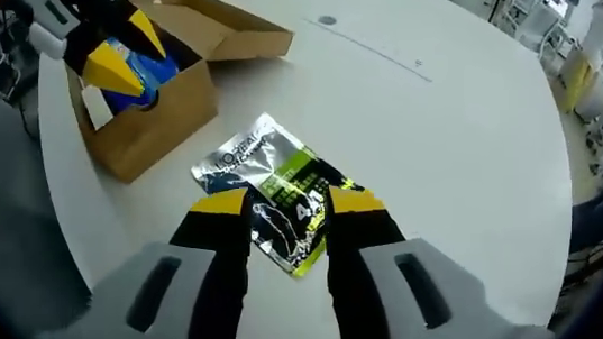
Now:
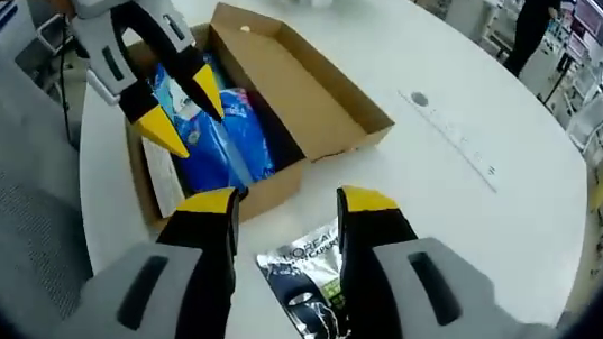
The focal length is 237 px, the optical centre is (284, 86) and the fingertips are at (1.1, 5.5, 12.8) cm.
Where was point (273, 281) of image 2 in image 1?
[212, 192]
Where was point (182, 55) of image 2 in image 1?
[115, 4]
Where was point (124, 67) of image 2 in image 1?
[66, 14]
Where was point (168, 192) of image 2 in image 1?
[101, 116]
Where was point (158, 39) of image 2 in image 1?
out of view
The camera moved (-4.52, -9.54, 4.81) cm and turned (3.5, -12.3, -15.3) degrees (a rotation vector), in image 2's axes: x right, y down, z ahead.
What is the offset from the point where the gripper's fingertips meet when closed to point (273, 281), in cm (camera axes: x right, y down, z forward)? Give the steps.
Same point in image 1: (212, 192)
Lens distortion: too large to triangulate
Estimated depth ≈ 18.2 cm
Right of the camera ≈ -1.2 cm
Down from the camera ≈ 20.1 cm
From the fingertips = (right, down, depth) - fingertips = (-1.2, 20.1, 18.2) - (1.1, 5.5, 12.8) = (-2.3, 14.6, 5.4) cm
Between the fingers? no
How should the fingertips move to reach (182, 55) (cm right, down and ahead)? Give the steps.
Same point in image 1: (115, 4)
Lens distortion: too large to triangulate
Estimated depth ≈ 17.8 cm
Right of the camera ≈ -8.3 cm
Down from the camera ≈ -2.5 cm
From the fingertips = (right, down, depth) - fingertips = (-8.3, -2.5, 17.8) - (1.1, 5.5, 12.8) = (-9.4, -8.0, 5.0) cm
Between the fingers? no
